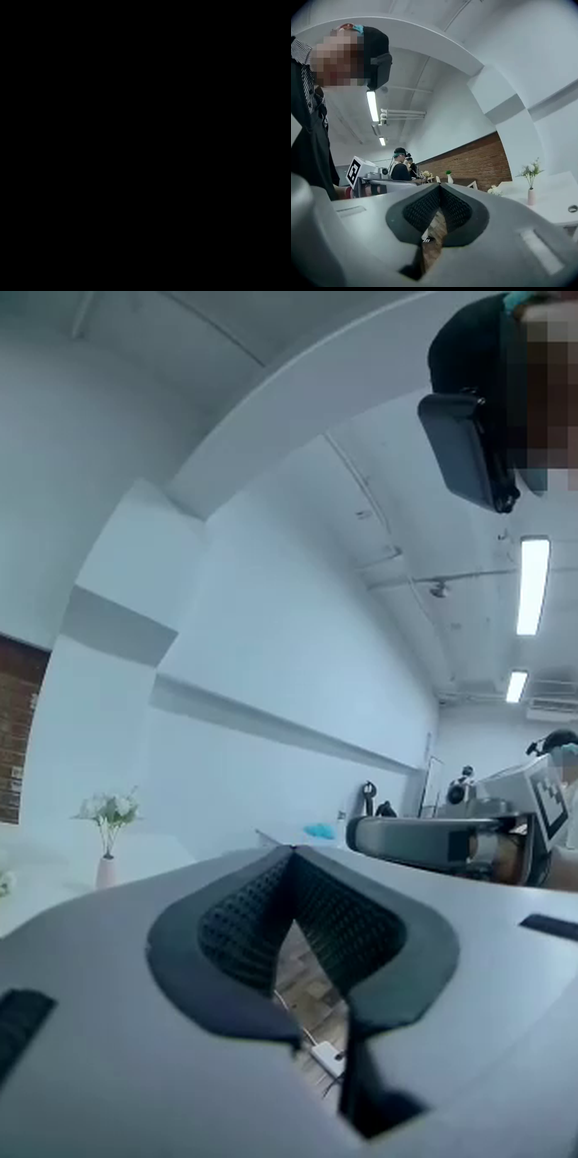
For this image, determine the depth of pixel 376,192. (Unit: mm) Roughly 139mm.
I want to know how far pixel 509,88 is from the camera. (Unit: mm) Roughly 485mm.
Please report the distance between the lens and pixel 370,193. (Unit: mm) Roughly 140mm.
